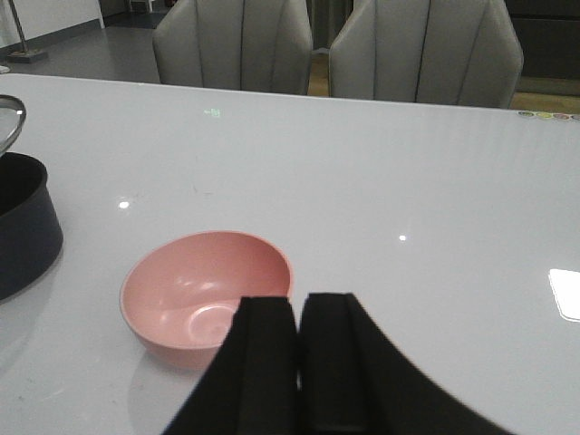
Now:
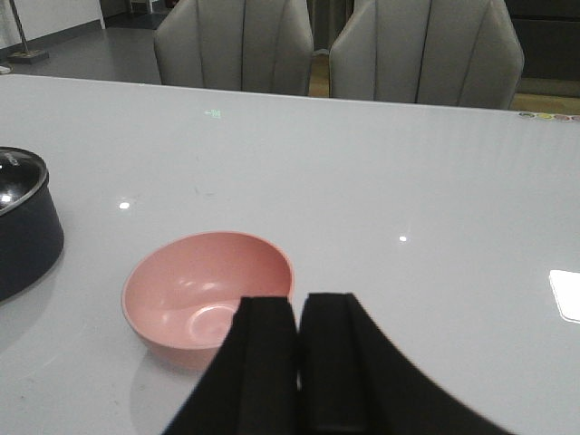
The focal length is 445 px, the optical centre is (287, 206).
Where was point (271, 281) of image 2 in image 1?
[270, 281]
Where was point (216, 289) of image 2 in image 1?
[214, 289]
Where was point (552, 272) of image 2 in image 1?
[552, 271]
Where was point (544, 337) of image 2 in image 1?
[543, 336]
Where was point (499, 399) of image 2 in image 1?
[499, 398]
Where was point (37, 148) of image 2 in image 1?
[37, 147]
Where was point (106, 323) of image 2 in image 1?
[105, 323]
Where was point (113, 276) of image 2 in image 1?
[112, 276]
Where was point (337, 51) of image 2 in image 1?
[336, 50]
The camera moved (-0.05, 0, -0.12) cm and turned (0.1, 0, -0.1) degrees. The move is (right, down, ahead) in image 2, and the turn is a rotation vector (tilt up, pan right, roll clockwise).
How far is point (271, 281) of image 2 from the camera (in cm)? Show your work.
Match in image 1: (270, 281)
Lens distortion: small
With the camera's turn undone = (270, 281) rotated by (-0.1, 0, 0.1) degrees = (270, 282)
Shift in x = 270 − 271 = -1 px, too small to triangulate
Estimated depth ≈ 38.9 cm
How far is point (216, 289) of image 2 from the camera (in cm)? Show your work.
Match in image 1: (214, 289)
Lens distortion: small
With the camera's turn undone = (214, 289) rotated by (-0.1, 0, 0.1) degrees = (214, 290)
Shift in x = 214 − 216 = -2 px, too small to triangulate
Estimated depth ≈ 40.6 cm
